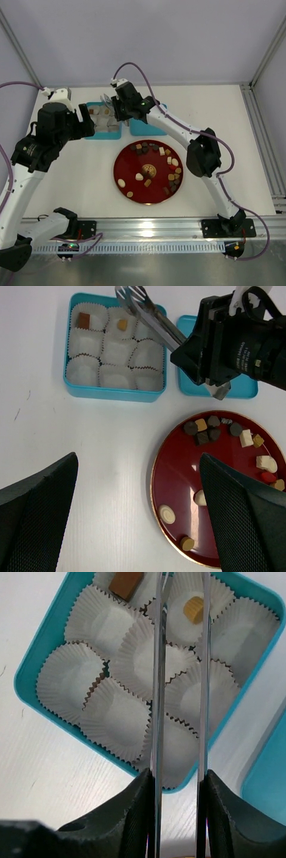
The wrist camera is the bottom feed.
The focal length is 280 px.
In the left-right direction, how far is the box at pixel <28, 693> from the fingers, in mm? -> That's 147 millimeters left.
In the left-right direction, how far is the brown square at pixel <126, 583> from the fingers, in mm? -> That's 54 millimeters left.
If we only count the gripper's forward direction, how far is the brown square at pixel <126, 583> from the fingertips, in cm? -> 21.3 centimeters in the pointing direction.
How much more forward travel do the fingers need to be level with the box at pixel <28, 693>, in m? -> Still 0.126 meters.
